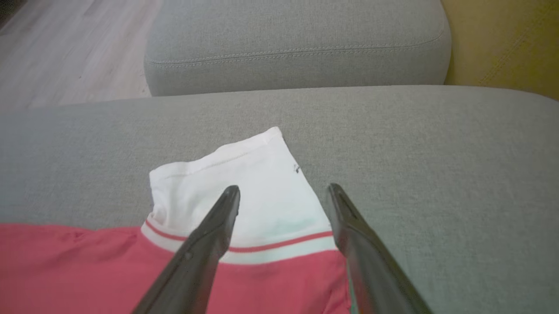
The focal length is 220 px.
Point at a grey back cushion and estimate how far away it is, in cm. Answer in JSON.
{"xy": [297, 43], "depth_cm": 33.8}
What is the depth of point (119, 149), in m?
0.245
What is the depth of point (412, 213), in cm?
17.3
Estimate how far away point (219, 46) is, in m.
0.359
